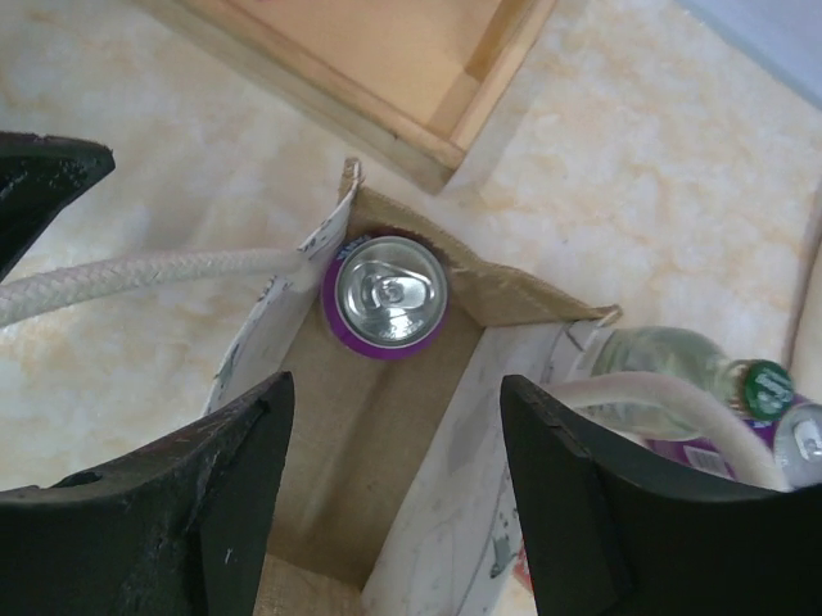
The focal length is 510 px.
<question>What's the along-axis gap between the gripper tips and the purple-sided can at <383, 291>?
1. 147 mm
2. 82 mm
3. 45 mm
4. 25 mm</question>
<answer>2</answer>
